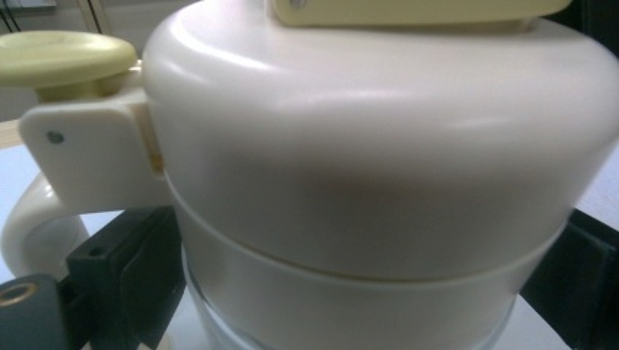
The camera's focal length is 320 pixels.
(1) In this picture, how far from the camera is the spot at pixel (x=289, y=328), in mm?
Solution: Around 62 mm.
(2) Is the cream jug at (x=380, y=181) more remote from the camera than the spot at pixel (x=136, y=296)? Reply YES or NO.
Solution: NO
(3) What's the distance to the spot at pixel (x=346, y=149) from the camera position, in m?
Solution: Depth: 0.040 m.
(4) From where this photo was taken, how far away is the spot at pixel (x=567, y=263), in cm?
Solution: 6.6 cm from the camera.
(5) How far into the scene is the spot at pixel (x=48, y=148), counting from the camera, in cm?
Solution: 6.3 cm from the camera.
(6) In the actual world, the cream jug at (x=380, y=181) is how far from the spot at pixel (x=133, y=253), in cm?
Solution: ~5.3 cm
